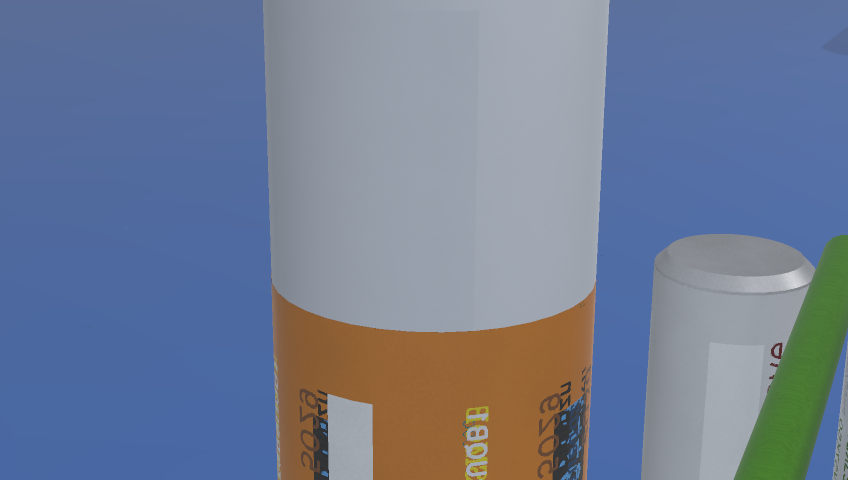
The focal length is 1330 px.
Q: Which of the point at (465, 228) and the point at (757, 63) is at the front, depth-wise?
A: the point at (465, 228)
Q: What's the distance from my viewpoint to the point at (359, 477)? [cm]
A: 33.8 cm
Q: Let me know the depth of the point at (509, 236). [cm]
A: 31.8 cm
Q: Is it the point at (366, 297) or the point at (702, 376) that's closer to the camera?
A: the point at (366, 297)
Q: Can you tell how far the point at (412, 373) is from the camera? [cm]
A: 32.5 cm
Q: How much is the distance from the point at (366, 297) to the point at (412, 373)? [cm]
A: 2.2 cm
